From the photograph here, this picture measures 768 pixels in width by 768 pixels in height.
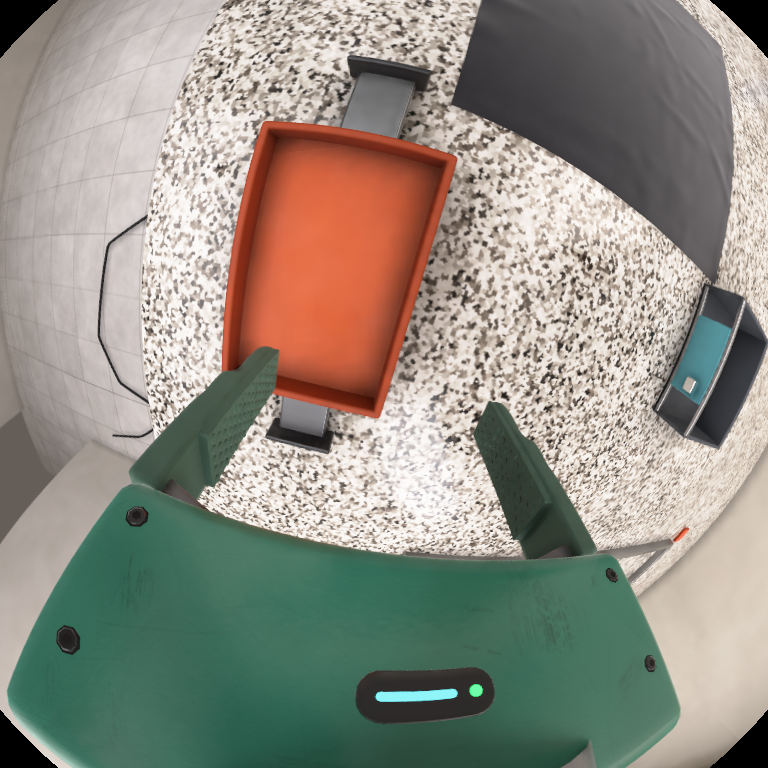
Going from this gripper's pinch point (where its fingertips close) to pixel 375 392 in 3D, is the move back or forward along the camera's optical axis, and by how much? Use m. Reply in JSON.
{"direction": "forward", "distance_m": 0.043}

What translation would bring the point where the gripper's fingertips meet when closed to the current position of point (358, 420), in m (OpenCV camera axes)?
(-0.019, 0.023, 0.088)

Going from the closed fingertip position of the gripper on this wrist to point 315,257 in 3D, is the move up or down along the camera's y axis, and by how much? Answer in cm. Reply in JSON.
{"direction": "up", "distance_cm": 7.4}

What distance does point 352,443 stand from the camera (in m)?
0.24

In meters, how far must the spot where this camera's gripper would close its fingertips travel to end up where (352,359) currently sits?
0.04

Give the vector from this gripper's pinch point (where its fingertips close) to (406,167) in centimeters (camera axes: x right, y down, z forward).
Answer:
(1.2, -11.9, -1.5)

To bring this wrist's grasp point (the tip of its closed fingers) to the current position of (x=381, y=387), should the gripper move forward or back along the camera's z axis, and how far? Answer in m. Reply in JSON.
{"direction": "forward", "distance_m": 0.022}

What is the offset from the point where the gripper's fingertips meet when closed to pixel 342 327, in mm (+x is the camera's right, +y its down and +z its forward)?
(-23, -38, 24)

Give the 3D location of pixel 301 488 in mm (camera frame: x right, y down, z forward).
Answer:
(-78, 99, 268)

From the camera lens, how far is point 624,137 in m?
0.12

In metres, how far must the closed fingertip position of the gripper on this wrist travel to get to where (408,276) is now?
0.07

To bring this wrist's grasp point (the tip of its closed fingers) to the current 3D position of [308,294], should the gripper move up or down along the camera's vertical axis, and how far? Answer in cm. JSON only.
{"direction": "up", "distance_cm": 5.6}

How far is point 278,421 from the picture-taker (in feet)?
0.75

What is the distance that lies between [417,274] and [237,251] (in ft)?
0.30

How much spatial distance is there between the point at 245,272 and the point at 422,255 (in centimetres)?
9.7

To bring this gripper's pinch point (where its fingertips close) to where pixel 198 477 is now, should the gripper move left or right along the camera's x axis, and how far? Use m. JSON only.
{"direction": "left", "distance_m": 0.055}

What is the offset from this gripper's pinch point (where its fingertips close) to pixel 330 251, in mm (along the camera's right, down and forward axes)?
(-28, -77, 5)

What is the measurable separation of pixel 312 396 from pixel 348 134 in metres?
0.14

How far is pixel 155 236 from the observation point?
0.17m

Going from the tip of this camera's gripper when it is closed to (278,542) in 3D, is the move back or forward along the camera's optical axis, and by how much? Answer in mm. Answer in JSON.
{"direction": "back", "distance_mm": 105}
